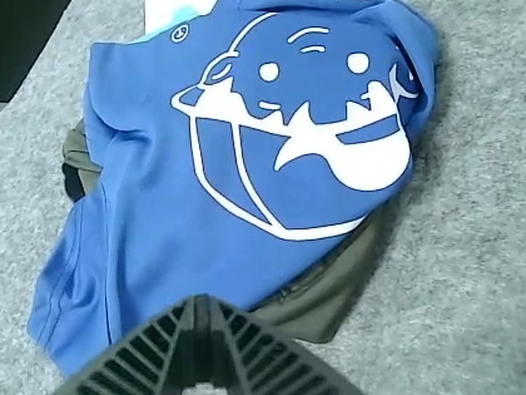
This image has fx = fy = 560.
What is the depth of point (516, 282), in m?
0.237
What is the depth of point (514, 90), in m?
0.281
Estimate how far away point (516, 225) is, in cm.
24.9
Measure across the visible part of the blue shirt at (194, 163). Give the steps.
Physical size ≈ 23.8 cm
Edges: (58, 241), (433, 29)
Apparent size = √((433 - 58)² + (241 - 29)²) = 431 px
